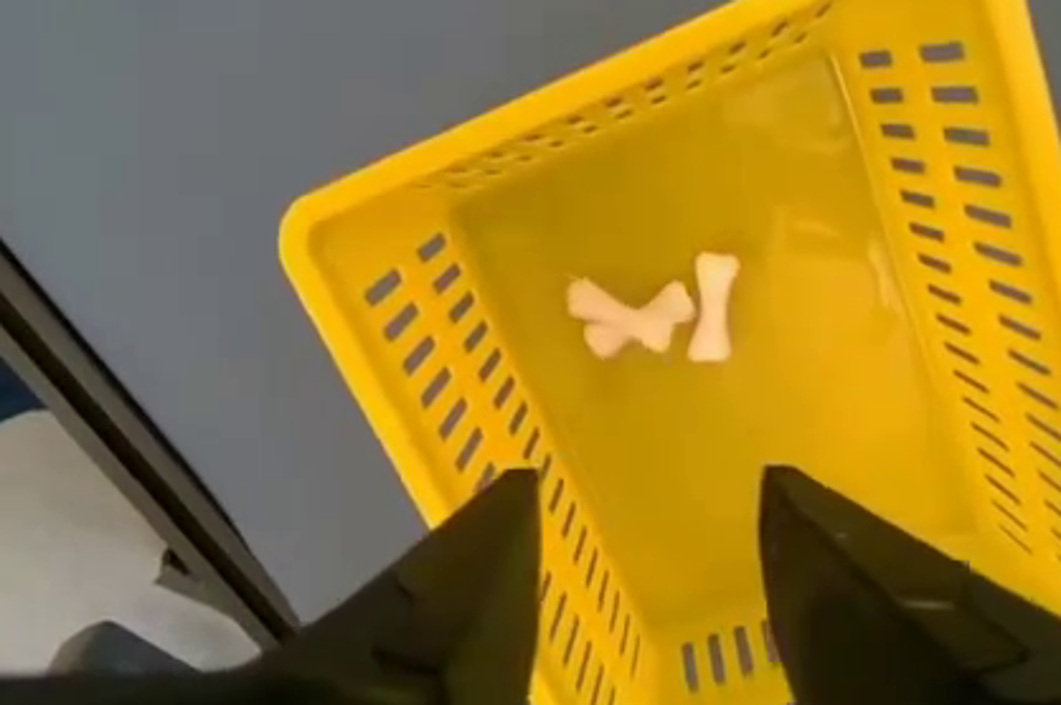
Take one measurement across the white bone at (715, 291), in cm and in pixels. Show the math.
Physical span: about 2.4 cm
Opposite edges: (709, 360), (719, 254)
Span in the image = sqrt((719 - 709)^2 + (360 - 254)^2) = 106 px
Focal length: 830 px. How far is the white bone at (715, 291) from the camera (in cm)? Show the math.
Depth = focal length * physical span / span in the image = 830 * 2.4 / 106 = 18.8 cm
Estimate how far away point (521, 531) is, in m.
0.084
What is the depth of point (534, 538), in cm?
8.7
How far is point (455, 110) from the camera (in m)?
0.176
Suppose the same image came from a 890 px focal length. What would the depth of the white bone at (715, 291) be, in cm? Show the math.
Depth = focal length * physical span / span in the image = 890 * 2.4 / 106 = 20.2 cm
